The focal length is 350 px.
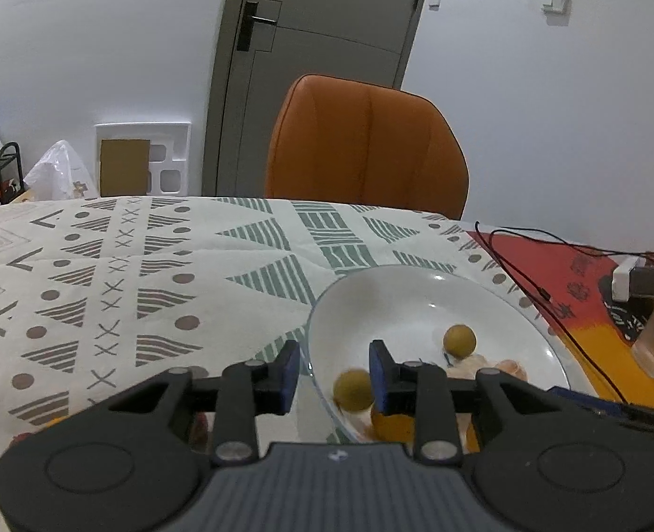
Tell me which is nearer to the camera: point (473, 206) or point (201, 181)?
point (473, 206)

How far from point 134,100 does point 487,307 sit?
1.586m

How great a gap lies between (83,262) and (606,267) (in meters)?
0.856

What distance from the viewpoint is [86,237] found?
302 mm

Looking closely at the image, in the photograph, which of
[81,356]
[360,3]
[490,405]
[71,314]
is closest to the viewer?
[490,405]

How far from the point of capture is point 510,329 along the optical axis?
27.5 cm

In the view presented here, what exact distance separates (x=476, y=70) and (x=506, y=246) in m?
0.924

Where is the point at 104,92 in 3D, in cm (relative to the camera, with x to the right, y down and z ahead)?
(-99.4, -76.6, 117.7)

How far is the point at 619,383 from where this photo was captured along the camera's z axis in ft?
0.909

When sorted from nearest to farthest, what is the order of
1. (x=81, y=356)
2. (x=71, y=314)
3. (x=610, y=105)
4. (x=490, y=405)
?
(x=490, y=405), (x=81, y=356), (x=71, y=314), (x=610, y=105)

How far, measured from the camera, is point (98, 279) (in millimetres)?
256

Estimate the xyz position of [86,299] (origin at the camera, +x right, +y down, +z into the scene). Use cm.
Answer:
(-19.6, 2.7, 23.5)

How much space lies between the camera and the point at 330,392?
7.44 inches

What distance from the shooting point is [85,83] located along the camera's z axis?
1.118 metres

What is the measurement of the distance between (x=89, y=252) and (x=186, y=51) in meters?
1.345

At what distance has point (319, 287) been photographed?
308 millimetres

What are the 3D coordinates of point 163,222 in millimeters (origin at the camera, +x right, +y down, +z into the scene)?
(-179, -47, 353)

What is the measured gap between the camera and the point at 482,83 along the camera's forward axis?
1.040m

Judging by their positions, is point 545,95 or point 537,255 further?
point 545,95

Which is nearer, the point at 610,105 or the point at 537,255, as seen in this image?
the point at 537,255

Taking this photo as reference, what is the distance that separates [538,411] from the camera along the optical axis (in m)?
0.071

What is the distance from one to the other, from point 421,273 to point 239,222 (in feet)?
0.674

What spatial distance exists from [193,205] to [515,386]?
1.275ft
